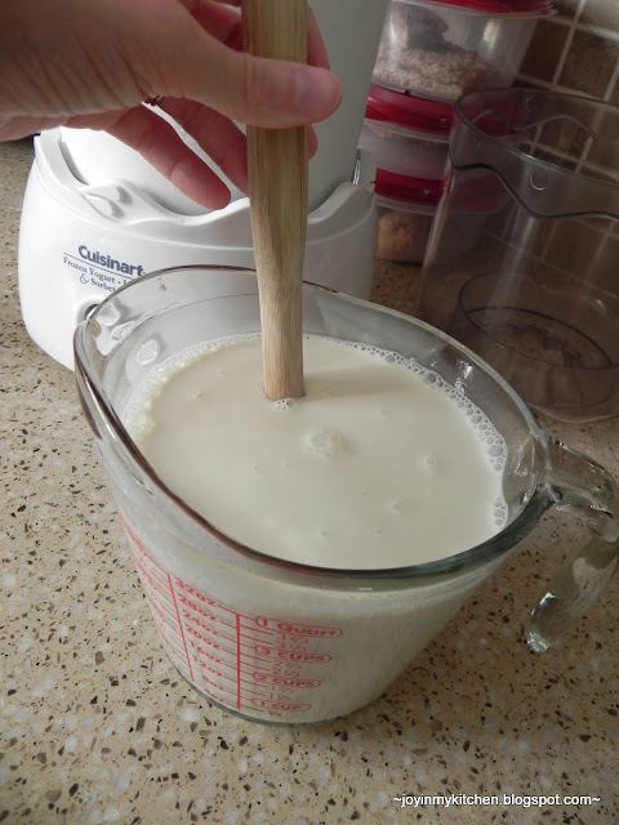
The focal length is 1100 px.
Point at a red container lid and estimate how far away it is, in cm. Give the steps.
Pixel: (409, 110)
Opposite edges: (368, 101), (450, 120)
Apparent size = √((450 − 368)² + (120 − 101)²) = 84 px
Physical size ≈ 6.5 cm
Depth = focal length × physical size / apparent size = 1100 × 6.5 / 84 = 85.1 cm
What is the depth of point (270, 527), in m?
0.527
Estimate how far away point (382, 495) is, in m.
0.555
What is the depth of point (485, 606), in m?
0.644
